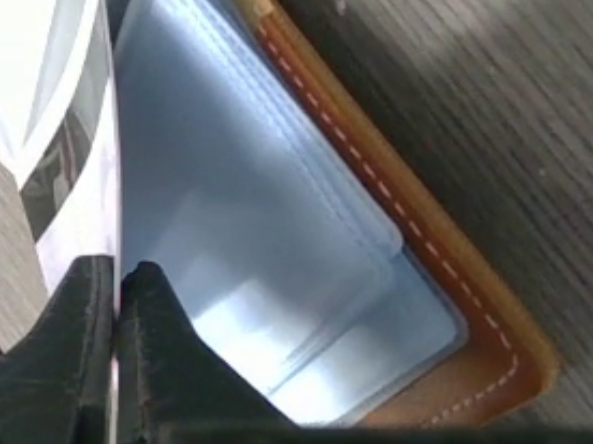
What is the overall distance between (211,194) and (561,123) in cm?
5.5

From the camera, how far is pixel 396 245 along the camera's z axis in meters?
0.132

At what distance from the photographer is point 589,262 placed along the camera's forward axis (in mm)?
125

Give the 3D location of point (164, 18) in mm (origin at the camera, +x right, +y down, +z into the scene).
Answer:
(-19, -30, 134)

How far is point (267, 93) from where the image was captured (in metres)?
0.131

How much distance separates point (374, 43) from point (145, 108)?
39 mm

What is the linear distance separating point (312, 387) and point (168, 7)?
0.218 ft

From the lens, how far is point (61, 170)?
16.7cm

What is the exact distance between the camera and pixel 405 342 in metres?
0.142

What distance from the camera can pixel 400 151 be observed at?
135 millimetres

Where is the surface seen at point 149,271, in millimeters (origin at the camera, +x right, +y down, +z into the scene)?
(-21, 7, 133)

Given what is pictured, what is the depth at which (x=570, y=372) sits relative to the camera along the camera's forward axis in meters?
0.138

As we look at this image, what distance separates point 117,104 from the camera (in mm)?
148

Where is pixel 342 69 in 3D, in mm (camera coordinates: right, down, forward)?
(6, -22, 133)

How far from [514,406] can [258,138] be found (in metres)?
0.052

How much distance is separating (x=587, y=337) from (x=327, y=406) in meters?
0.044

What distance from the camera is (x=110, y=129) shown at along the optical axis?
14.3 centimetres
